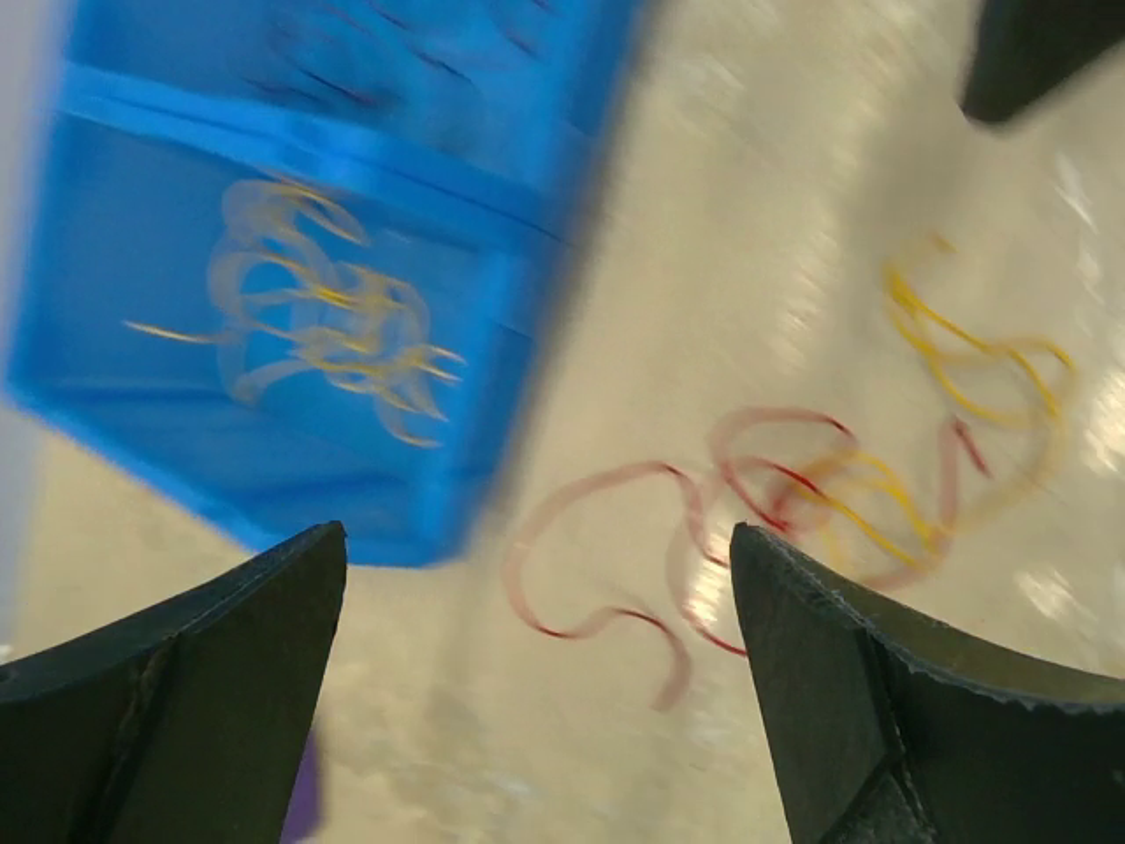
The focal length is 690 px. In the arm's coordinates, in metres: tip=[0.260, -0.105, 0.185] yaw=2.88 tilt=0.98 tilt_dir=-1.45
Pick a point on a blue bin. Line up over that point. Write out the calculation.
Blue bin: pixel (283, 303)
Going straight down, the gripper lands at: (737, 496)
Error right in the picture ≈ -0.260 m
Error up in the picture ≈ 0.105 m
Picture right, in the arm's axes = (cos(yaw), sin(yaw)) = (cos(2.88), sin(2.88)) = (-0.966, 0.259)
Picture up, in the arm's axes = (-sin(yaw), cos(yaw)) = (-0.259, -0.966)
Move = error right * picture right + error up * picture up = -0.260 * (-0.966, 0.259) + 0.105 * (-0.259, -0.966) = (0.224, -0.169) m
Target = tip + move = (0.260, -0.105) + (0.224, -0.169) = (0.484, -0.274) m
Distance to move = sqrt(0.224^2 + (-0.169)^2) = 0.281 m
Already lined up (within 0.02 m)? 0.281 >= 0.02, so no
